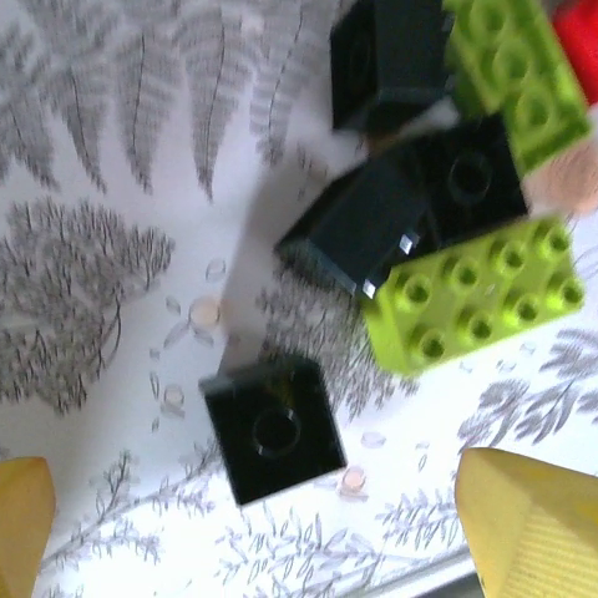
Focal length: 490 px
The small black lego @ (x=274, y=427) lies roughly 0.03 m from the fingertips.
